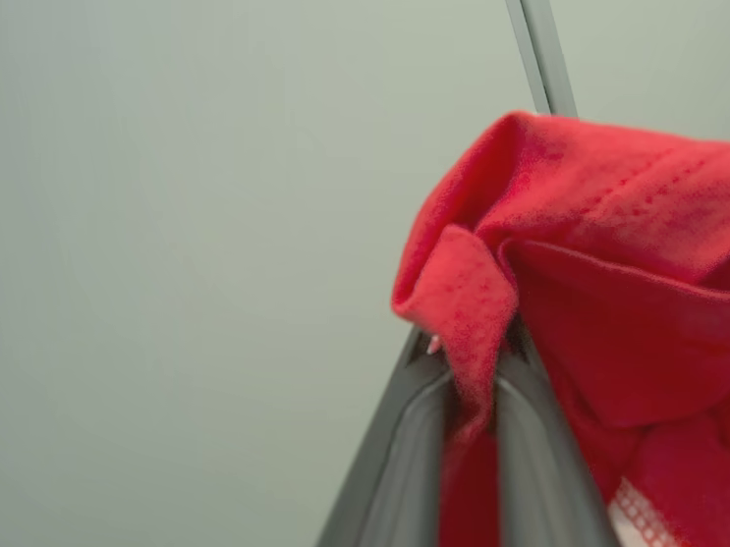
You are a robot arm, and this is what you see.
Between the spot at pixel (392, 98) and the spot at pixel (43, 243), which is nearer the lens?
The spot at pixel (43, 243)
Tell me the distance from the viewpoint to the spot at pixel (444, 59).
About 59 cm
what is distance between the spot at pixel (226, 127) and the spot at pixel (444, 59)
About 28 cm
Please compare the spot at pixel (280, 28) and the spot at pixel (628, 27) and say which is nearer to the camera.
The spot at pixel (280, 28)
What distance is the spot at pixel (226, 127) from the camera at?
About 50 cm
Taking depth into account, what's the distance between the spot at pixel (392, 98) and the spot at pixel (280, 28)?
About 14 cm
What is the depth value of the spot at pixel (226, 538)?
About 54 cm
